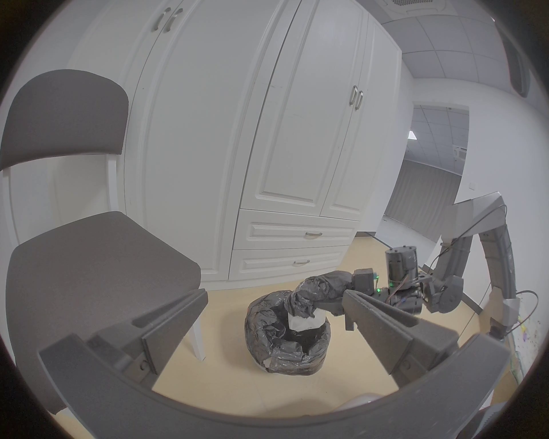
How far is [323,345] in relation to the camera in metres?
0.316

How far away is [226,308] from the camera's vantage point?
0.597 metres

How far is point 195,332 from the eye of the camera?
0.278 m

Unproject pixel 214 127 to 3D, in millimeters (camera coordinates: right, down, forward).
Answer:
(-180, -278, 384)

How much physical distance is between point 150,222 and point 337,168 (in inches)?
31.25

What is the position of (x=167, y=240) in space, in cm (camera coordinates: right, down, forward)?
(-39.2, 7.6, 46.6)

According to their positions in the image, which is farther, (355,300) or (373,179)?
(373,179)

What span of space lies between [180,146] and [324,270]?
1.042 m

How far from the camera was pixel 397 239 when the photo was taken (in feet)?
8.575

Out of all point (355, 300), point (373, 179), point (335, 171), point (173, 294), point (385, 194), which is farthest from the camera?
point (385, 194)

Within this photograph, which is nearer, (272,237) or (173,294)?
(173,294)

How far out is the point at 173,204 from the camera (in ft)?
1.408

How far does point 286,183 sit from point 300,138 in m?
0.181

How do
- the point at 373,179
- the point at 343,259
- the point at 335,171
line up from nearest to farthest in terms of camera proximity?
the point at 335,171 < the point at 373,179 < the point at 343,259

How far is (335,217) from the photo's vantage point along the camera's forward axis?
30.44 inches

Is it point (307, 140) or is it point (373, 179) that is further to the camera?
point (373, 179)

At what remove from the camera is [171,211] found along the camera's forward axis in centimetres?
43.5

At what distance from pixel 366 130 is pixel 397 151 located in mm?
1764

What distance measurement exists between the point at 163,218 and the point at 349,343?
94.4 centimetres

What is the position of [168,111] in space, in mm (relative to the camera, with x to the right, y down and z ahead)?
(-302, -310, 307)

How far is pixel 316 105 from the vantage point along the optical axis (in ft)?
1.538

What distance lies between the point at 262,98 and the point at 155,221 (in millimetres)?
540

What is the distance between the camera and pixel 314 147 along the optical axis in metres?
0.548
